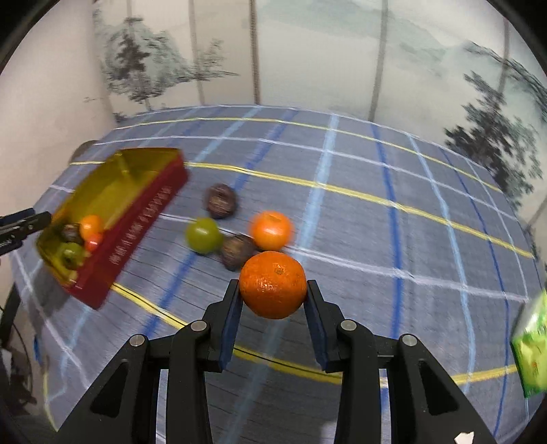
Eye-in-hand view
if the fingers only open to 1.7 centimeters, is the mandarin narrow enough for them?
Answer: no
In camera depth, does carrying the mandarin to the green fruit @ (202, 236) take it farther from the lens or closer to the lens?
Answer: farther
